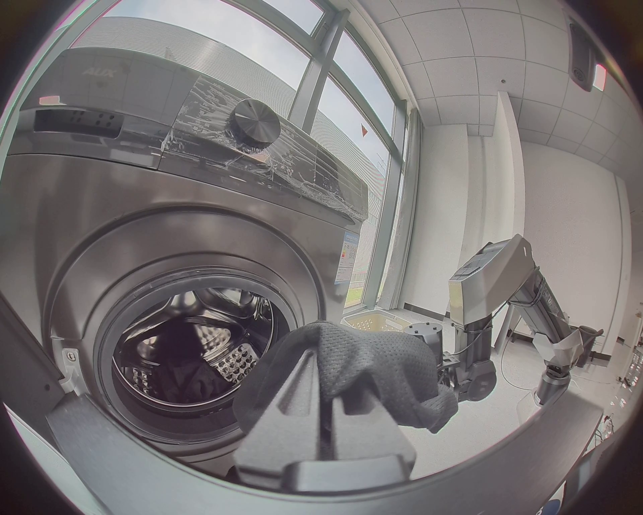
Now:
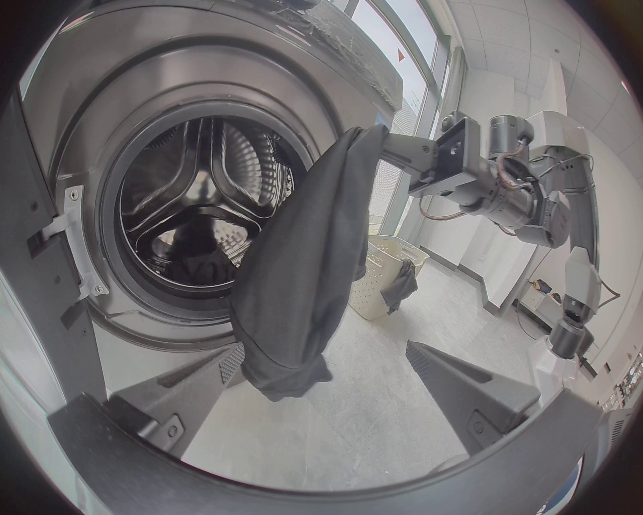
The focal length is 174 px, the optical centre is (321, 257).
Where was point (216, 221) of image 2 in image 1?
[200, 327]
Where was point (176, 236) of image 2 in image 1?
[160, 338]
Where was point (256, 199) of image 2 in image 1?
[237, 301]
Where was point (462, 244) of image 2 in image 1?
[446, 291]
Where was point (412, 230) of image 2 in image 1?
[394, 290]
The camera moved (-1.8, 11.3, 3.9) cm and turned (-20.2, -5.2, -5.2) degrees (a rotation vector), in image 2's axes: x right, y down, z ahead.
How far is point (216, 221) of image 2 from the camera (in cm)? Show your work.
Same point in image 1: (200, 327)
Lens distortion: too large to triangulate
Depth ~ 45.8 cm
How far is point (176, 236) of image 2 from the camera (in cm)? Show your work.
Same point in image 1: (160, 338)
Lens distortion: too large to triangulate
Depth ~ 39.8 cm
